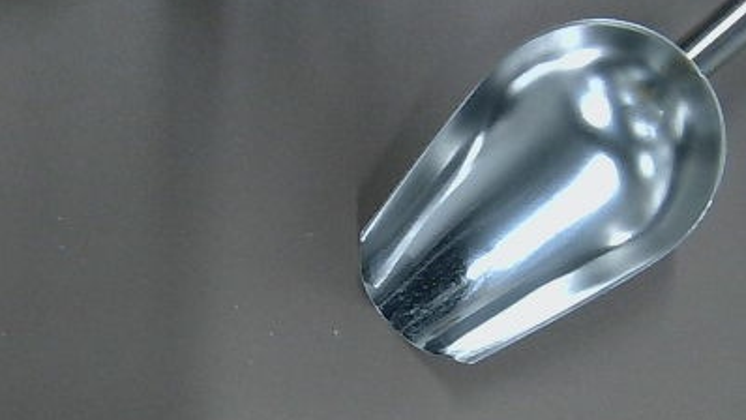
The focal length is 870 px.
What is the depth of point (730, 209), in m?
0.367
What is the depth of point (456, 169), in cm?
34.1
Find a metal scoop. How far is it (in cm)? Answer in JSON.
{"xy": [574, 169], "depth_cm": 34.2}
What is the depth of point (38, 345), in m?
0.367
